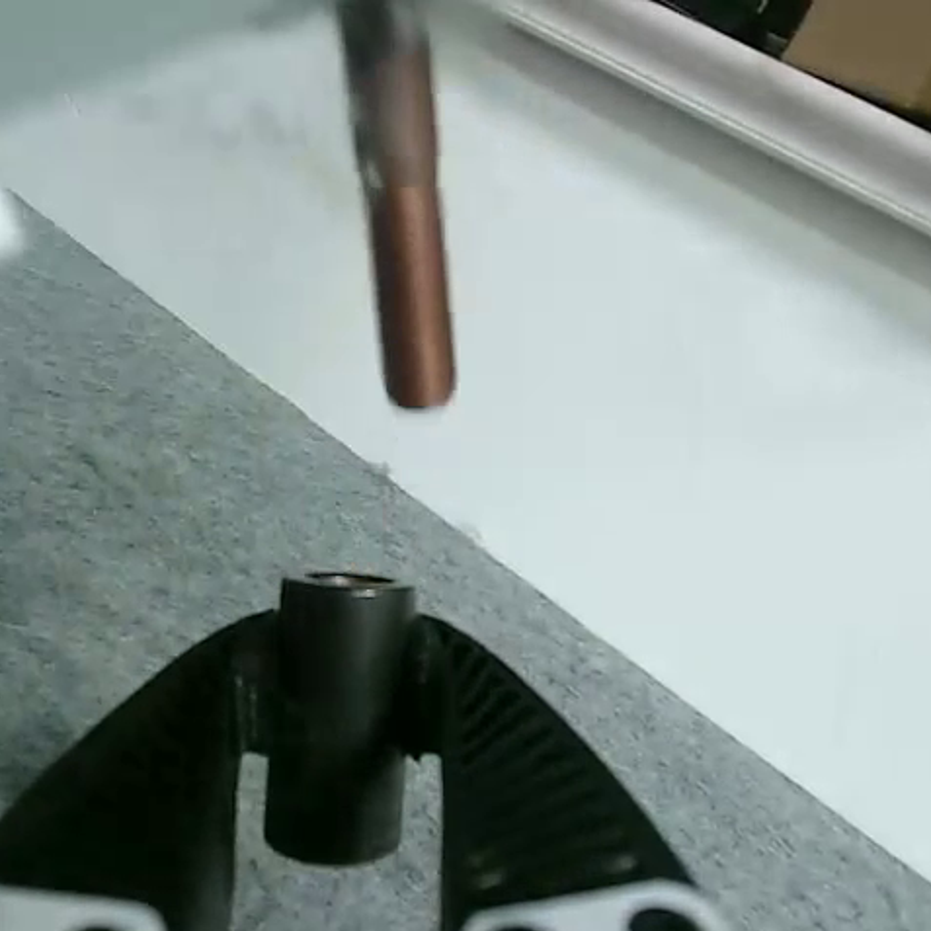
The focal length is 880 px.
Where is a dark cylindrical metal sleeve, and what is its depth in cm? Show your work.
Position in the image: (342, 625)
Edge pixels: (329, 862), (348, 574)
Size in pixels = sqrt((348 - 329)^2 + (862 - 574)^2) = 289 px
True size: about 3.8 cm
Depth = focal length * true size / size in pixels = 880 * 3.8 / 289 = 11.6 cm
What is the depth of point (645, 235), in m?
0.42
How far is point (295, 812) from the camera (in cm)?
11.7
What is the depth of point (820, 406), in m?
0.39
